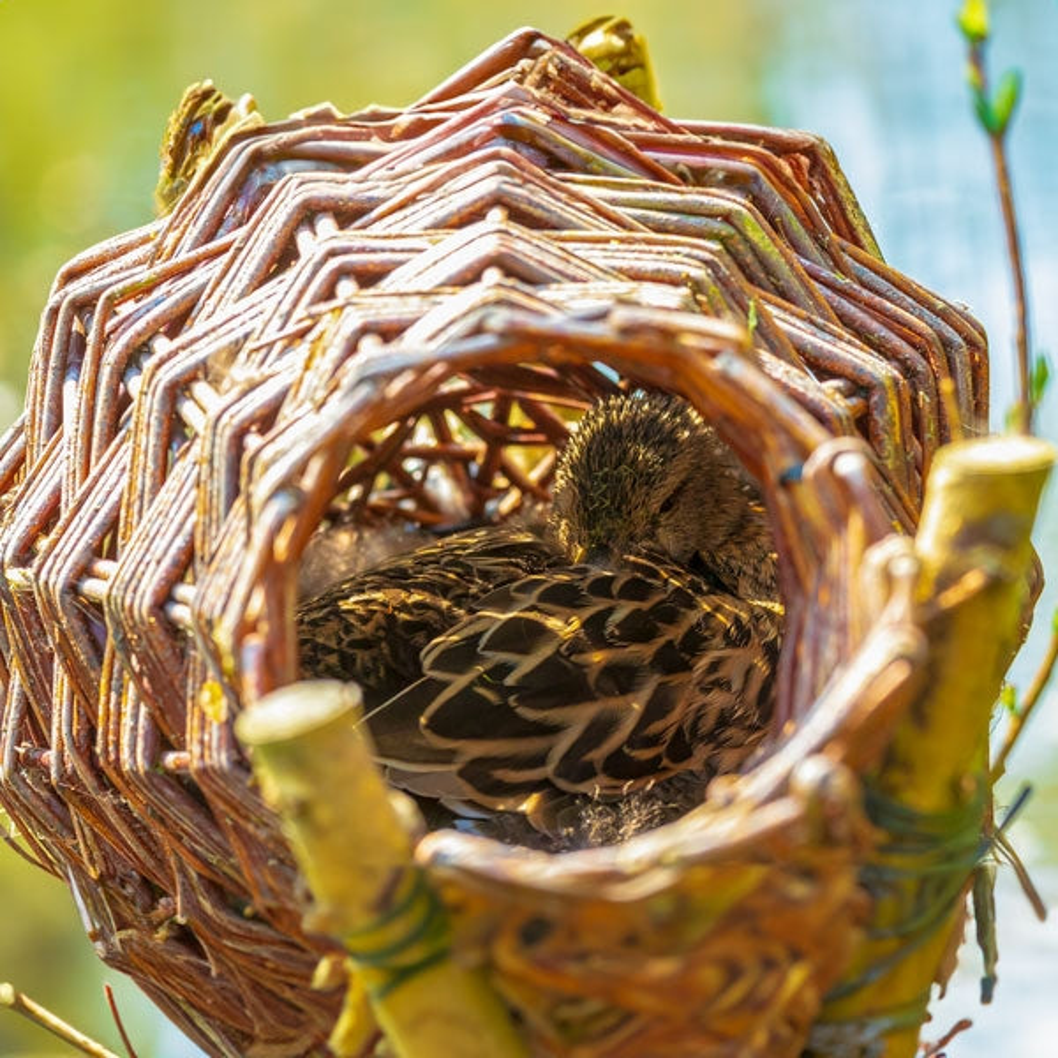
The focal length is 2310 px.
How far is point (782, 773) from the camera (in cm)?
93.5
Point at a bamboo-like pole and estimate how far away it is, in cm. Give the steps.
Location: (946, 732)
Endpoints: (887, 1055), (1009, 436)
Apparent span = sqrt((1009 - 887)^2 + (1055 - 436)^2) = 631 px
Physical span ≈ 26.7 cm
Depth = focal length * physical span / apparent span = 2310 * 26.7 / 631 = 97.7 cm
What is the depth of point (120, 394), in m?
1.326
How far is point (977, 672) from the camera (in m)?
0.975
